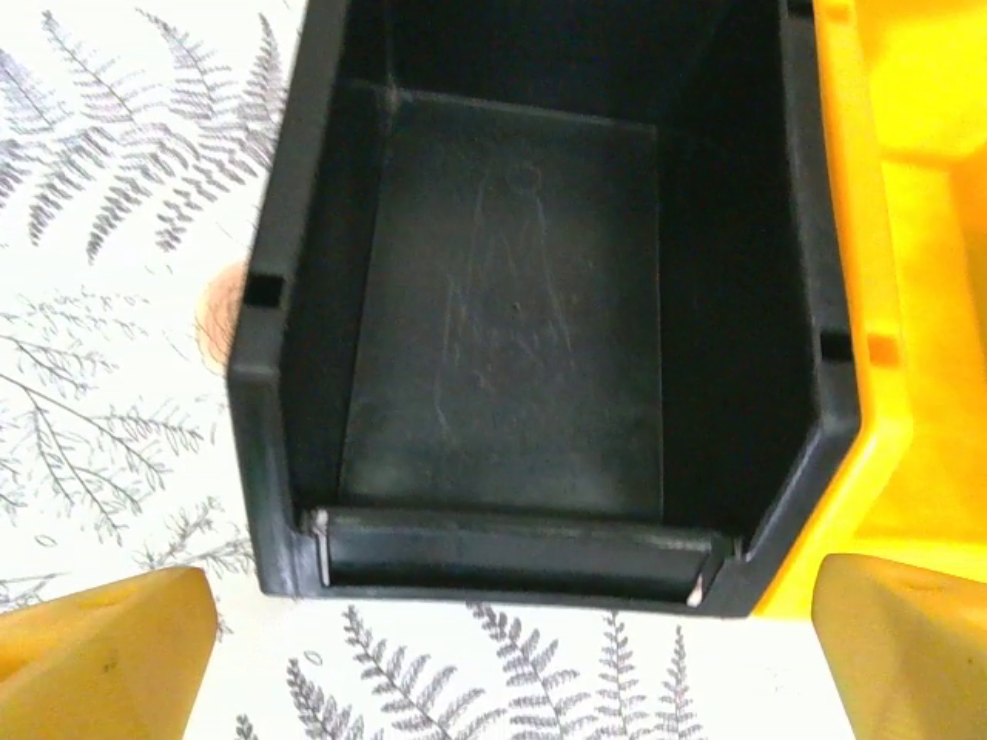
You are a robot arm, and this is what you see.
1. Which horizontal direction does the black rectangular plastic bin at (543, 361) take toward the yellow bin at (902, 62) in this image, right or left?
right
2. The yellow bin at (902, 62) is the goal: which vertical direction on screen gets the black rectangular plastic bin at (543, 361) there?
up
